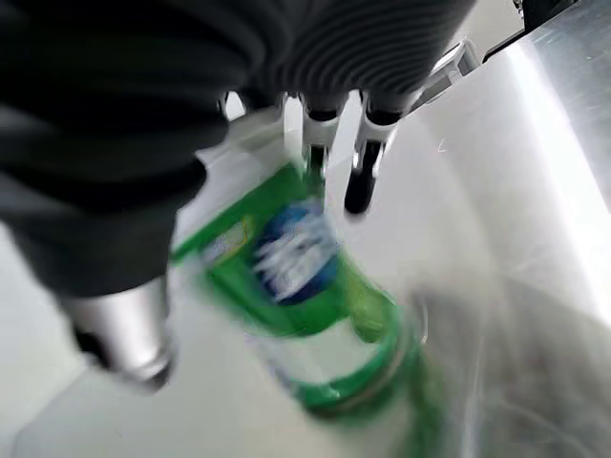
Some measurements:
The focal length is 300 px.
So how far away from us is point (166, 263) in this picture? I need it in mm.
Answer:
69 mm.
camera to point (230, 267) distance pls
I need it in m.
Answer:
0.127 m.
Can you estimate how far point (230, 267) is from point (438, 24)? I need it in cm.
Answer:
10.2 cm.
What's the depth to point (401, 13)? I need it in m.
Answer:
0.060 m.
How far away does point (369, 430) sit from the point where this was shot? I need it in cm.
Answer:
24.6 cm.
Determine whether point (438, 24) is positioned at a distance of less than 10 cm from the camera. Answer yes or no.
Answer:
Yes.
